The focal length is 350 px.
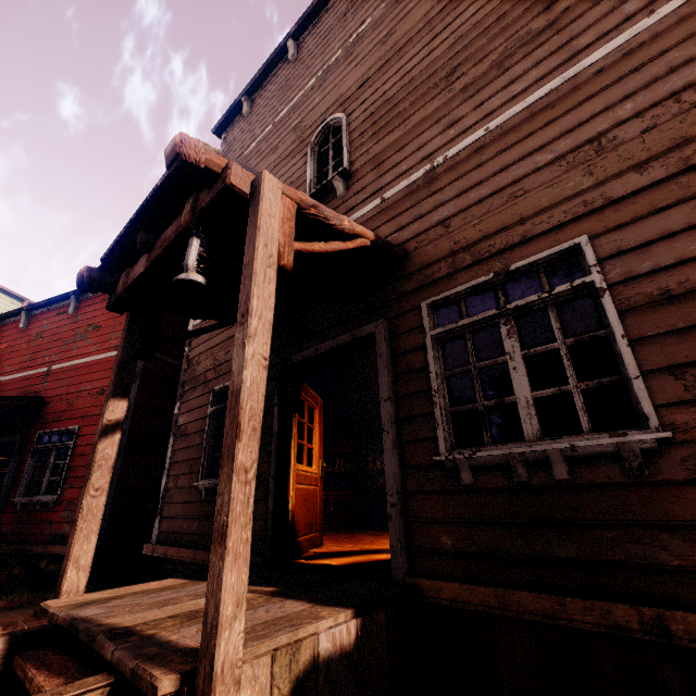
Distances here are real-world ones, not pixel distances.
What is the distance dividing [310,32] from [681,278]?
8.87 metres

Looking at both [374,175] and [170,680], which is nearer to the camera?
[170,680]

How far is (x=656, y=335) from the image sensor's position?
2.19m

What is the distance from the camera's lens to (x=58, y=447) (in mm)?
7883

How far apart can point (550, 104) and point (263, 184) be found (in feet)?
9.13

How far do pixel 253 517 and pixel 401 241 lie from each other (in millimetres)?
3692

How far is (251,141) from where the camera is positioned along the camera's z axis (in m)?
8.02

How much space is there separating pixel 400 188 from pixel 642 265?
263 centimetres

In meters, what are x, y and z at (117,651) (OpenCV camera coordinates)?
(-1.06, 1.40, 1.60)

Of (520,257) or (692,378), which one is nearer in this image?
(692,378)

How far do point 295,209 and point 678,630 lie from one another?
127 inches

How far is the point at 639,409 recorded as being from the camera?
7.02 ft

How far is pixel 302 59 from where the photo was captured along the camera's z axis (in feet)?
24.3

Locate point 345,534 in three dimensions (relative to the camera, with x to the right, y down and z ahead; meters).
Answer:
(-0.05, 3.61, 6.74)

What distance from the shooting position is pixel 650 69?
2.67 meters

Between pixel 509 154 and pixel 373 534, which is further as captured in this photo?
pixel 373 534

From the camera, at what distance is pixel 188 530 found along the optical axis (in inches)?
201

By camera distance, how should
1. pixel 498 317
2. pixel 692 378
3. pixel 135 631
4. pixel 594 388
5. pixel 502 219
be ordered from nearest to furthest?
pixel 135 631
pixel 692 378
pixel 594 388
pixel 498 317
pixel 502 219

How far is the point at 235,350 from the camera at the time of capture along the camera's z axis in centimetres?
190

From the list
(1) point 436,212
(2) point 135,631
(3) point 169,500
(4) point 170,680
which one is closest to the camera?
(4) point 170,680

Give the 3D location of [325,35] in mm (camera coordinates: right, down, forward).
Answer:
(-445, -6240, 6945)

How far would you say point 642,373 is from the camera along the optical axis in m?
2.18

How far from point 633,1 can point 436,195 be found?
2084 millimetres
